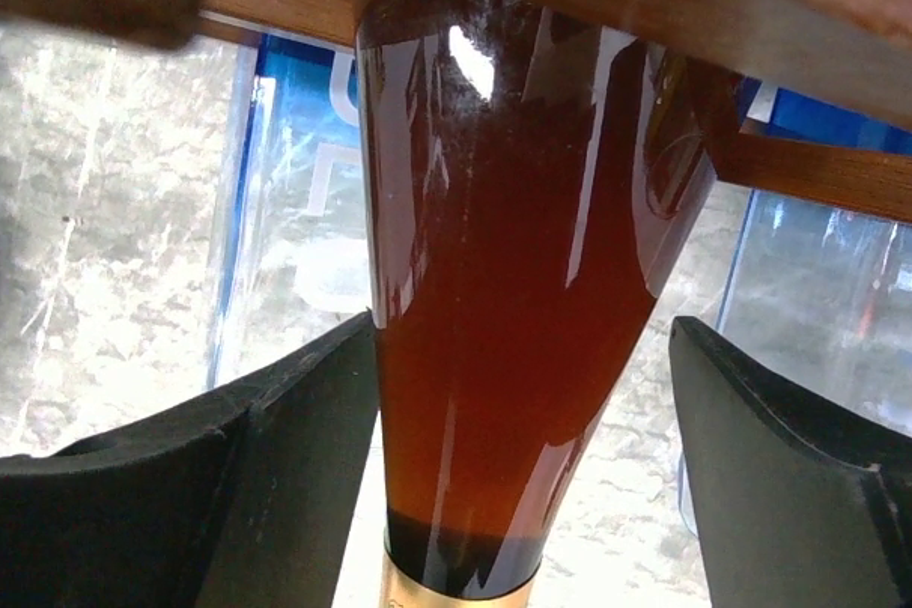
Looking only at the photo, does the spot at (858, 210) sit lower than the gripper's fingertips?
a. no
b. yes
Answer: a. no
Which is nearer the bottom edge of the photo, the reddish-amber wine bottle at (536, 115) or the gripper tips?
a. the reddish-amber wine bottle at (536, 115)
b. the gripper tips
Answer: b. the gripper tips
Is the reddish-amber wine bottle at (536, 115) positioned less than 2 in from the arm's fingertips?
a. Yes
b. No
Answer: b. No
